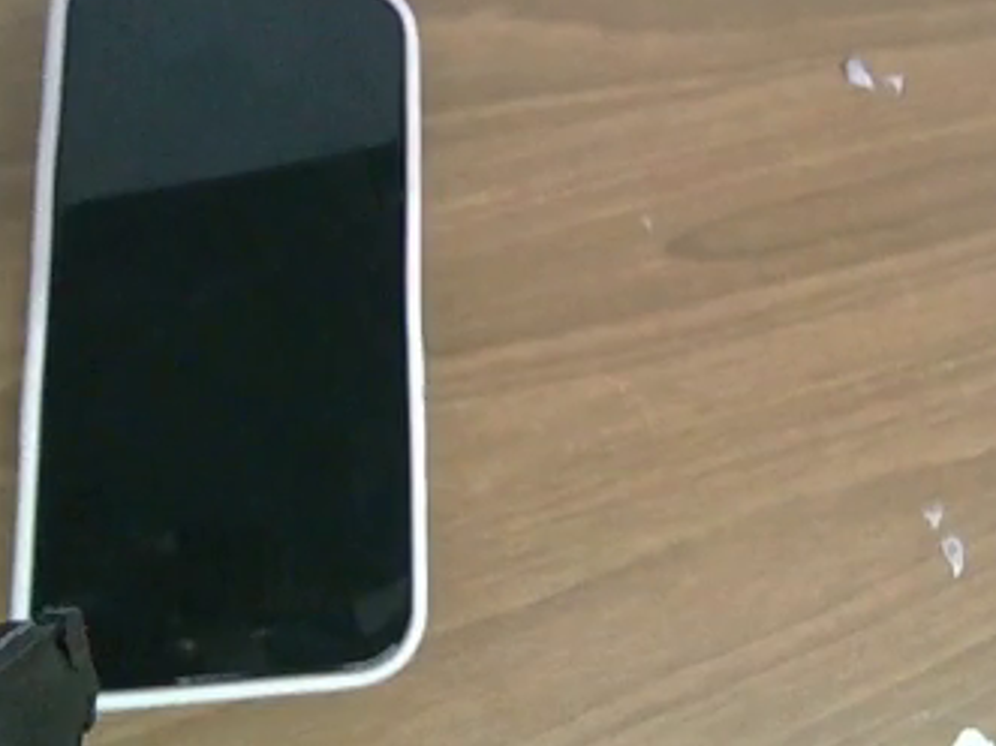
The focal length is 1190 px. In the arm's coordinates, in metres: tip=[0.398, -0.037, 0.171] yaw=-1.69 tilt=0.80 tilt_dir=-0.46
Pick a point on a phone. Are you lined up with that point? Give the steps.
Phone: at (221, 500)
Spot straight below the gripper: (395, 654)
Offset right in the picture ~ -0.035 m
Offset up in the picture ~ 0.029 m
Picture right, in the arm's axes = (cos(yaw), sin(yaw)) = (cos(-1.69), sin(-1.69)) = (-0.119, -0.993)
Picture up, in the arm's axes = (-sin(yaw), cos(yaw)) = (0.993, -0.119)
Move = offset right * picture right + offset up * picture up = -0.035 * (-0.119, -0.993) + 0.029 * (0.993, -0.119) = (0.033, 0.031) m
New position = tip + move = (0.398, -0.037) + (0.033, 0.031) = (0.431, -0.006) m
Length of the move = sqrt(0.033**2 + 0.031**2) = 0.045 m
Lined up (within 0.02 m)? 0.045 >= 0.02, so no
